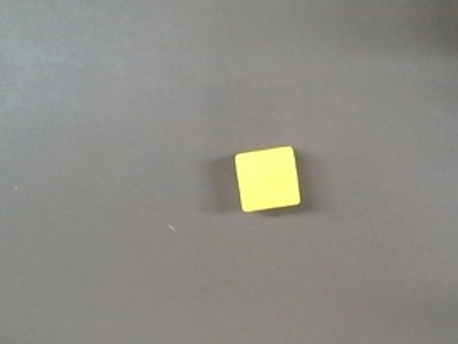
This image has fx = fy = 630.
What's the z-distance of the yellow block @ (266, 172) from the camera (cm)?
52.6
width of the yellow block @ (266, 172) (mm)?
49
